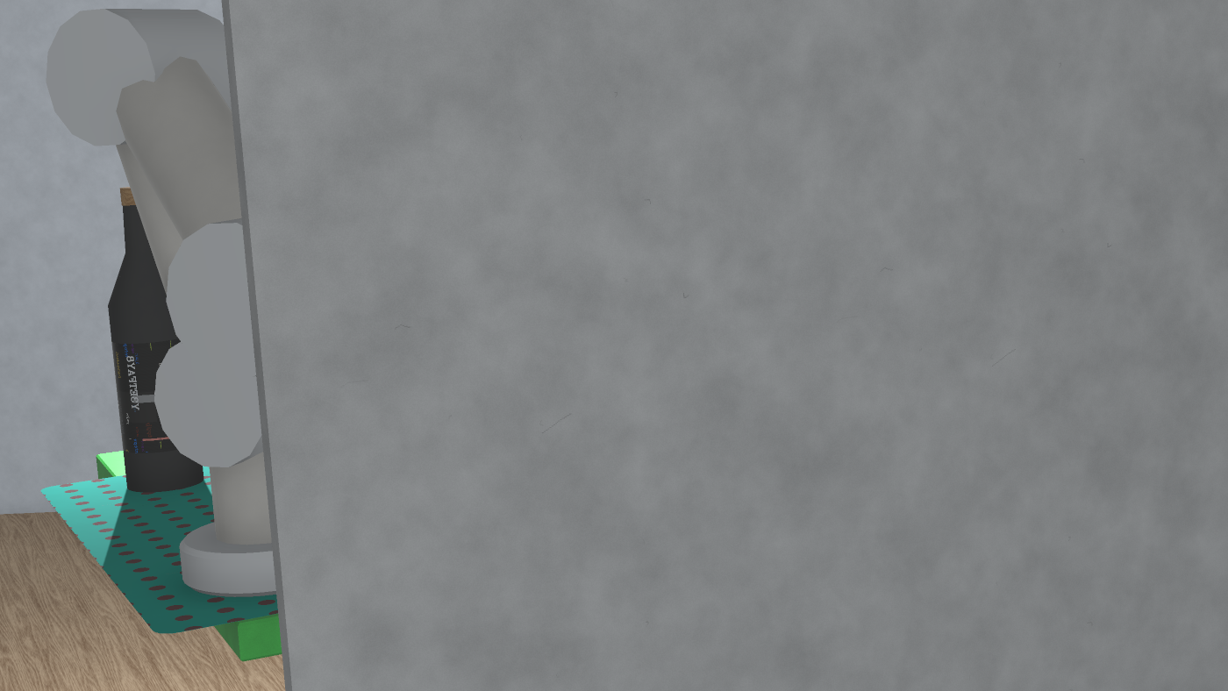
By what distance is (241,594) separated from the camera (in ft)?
4.436

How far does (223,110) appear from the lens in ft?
4.285

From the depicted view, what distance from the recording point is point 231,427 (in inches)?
52.76

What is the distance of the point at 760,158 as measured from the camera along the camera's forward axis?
118.3 cm

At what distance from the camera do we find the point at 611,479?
1165 mm

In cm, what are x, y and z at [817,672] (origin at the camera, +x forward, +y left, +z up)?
(125.2, -14.6, -23.5)

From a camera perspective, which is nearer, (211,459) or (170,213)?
(170,213)

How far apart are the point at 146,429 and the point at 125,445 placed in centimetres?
3.4

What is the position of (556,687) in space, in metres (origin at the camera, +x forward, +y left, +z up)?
(1.167, 0.038, -0.229)

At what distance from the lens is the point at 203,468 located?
72.04 inches

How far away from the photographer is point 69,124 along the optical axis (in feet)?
4.444

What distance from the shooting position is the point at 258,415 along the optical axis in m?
1.328

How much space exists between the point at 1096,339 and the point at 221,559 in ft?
2.269

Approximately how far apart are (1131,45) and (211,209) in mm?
684

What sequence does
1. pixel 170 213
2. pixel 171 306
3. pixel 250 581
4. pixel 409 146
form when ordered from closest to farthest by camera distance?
pixel 409 146, pixel 171 306, pixel 170 213, pixel 250 581

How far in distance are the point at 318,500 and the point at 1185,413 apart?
0.693m
